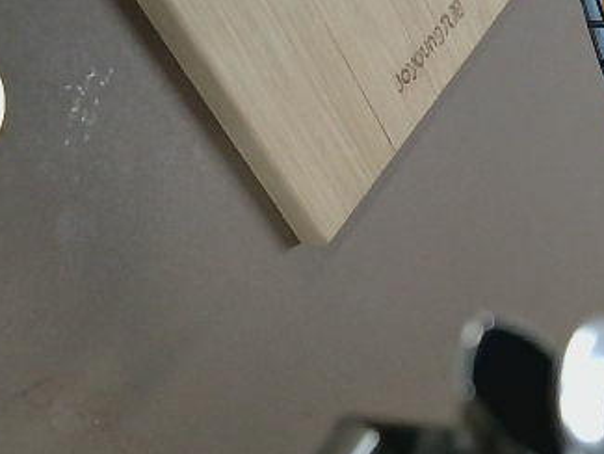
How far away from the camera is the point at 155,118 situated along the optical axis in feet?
1.100

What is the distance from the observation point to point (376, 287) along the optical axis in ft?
1.406

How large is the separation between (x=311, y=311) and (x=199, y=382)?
6.8 centimetres

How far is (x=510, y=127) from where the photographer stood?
1.677 feet

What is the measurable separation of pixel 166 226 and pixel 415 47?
15.9 cm

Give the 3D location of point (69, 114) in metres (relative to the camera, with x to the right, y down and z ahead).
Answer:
(-0.080, -0.039, 0.311)

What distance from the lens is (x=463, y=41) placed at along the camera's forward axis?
17.62 inches

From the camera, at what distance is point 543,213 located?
542mm

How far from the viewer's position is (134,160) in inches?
12.98

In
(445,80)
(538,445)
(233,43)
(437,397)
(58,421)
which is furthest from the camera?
(437,397)

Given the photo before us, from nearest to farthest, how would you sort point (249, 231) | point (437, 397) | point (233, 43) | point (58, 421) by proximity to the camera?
point (58, 421) → point (233, 43) → point (249, 231) → point (437, 397)

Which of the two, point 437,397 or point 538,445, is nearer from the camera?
point 538,445

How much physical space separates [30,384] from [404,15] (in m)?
0.237

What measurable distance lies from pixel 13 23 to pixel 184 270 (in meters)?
0.108

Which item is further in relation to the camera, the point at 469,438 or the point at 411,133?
the point at 411,133

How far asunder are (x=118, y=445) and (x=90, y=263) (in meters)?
0.069

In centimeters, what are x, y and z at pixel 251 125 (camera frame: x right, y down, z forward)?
(-2.0, -4.0, 34.9)

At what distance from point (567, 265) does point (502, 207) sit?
9.1cm

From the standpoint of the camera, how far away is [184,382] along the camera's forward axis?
0.346 m

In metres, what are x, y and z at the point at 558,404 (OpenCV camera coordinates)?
(0.061, 0.043, 0.200)

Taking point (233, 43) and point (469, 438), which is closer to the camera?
point (469, 438)

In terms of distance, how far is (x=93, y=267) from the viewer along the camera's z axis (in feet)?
1.041

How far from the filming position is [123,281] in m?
0.326
